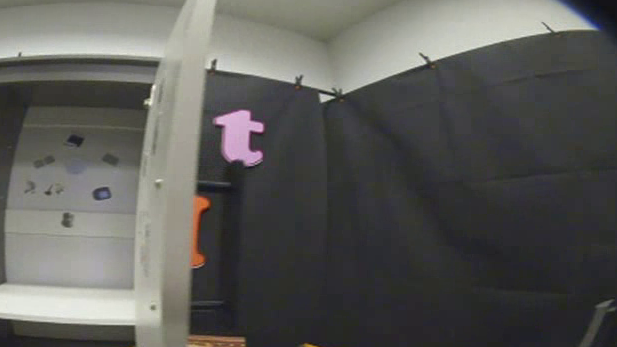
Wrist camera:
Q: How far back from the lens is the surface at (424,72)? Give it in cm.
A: The surface at (424,72) sits about 121.9 centimeters away.
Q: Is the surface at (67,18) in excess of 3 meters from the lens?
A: Nope.
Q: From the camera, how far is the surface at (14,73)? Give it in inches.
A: Close to 17.0 inches.
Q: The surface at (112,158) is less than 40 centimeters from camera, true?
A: Nope.
